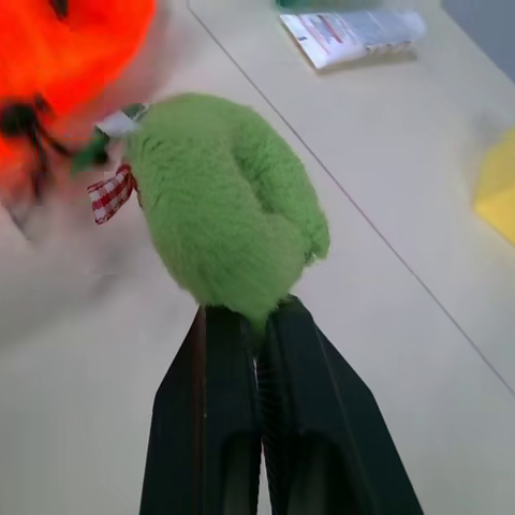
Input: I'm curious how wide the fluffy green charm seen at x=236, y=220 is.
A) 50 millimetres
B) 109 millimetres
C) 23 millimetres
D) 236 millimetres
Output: A) 50 millimetres
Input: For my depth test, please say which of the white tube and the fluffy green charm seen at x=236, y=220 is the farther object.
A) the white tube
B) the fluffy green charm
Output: A) the white tube
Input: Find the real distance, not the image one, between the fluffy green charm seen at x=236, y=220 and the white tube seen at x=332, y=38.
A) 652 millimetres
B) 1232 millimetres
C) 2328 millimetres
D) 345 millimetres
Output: D) 345 millimetres
